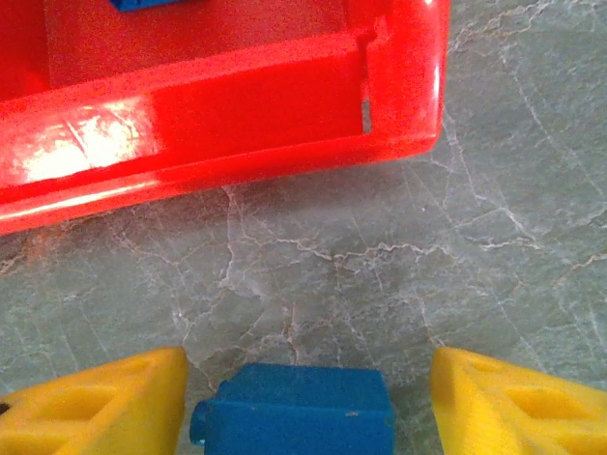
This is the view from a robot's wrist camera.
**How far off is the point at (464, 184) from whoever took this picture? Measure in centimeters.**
10.8

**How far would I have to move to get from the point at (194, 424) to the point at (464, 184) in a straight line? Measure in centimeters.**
9.4

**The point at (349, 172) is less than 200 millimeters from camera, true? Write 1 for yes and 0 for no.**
1

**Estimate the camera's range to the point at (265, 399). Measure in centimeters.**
8.2

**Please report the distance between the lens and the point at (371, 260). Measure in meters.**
0.109

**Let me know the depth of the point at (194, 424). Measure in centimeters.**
8.5

